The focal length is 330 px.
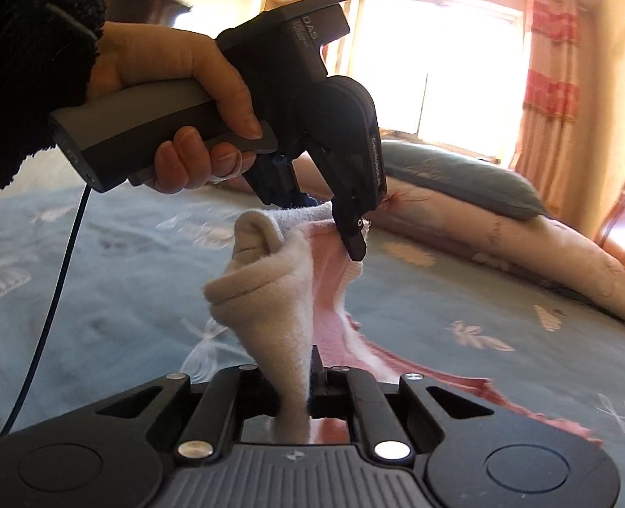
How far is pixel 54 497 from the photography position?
0.030 m

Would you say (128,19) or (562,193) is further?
(562,193)

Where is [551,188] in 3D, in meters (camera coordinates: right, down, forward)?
(1.669, -0.480, 1.845)

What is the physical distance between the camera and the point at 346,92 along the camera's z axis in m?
0.166

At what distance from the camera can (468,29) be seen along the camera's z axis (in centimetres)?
199.2

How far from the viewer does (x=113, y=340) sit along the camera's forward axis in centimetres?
30.7

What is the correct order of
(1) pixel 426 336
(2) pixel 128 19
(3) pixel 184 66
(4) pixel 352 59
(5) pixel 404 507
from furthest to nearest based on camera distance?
(4) pixel 352 59, (2) pixel 128 19, (1) pixel 426 336, (3) pixel 184 66, (5) pixel 404 507

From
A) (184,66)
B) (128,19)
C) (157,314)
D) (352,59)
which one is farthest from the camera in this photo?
(352,59)

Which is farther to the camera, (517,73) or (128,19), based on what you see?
(517,73)

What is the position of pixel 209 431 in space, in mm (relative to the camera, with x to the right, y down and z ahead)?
(-21, 36, 58)

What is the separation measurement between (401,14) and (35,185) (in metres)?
2.859

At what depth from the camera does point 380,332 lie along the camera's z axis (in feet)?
1.464

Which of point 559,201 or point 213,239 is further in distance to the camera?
point 559,201

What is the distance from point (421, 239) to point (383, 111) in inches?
76.46

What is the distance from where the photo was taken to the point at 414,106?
238.9cm

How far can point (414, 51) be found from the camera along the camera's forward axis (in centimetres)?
225.3

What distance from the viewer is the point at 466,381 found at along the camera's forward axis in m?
0.343

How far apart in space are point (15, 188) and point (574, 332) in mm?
2080

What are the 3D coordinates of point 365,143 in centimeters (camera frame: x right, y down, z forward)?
(3.1, -6.4, 18.3)

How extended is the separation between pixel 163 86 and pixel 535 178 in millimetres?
2475

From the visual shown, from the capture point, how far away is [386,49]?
2341mm

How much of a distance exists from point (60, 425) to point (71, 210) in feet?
2.908

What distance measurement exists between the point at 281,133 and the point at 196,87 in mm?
59
